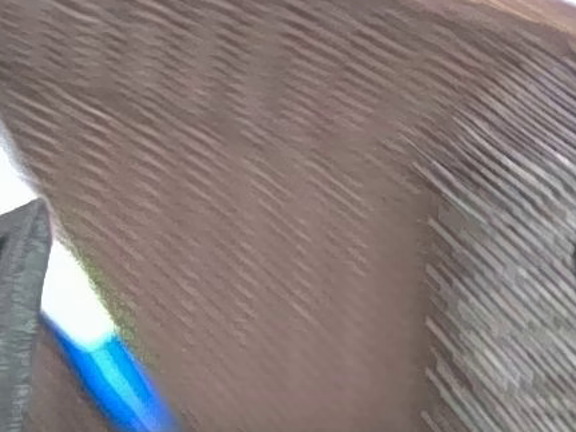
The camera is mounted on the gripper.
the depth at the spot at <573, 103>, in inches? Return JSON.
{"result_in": 13.1}

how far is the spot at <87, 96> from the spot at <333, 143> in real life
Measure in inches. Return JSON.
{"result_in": 4.1}

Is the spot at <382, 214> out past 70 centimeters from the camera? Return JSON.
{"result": false}

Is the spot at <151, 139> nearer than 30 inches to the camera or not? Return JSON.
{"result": true}

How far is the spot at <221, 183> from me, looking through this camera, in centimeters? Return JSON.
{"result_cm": 35.3}

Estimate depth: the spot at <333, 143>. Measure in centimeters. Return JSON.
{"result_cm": 37.1}

